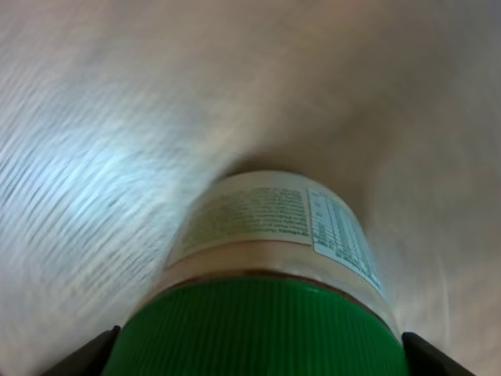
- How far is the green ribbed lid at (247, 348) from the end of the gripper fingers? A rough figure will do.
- 4 cm
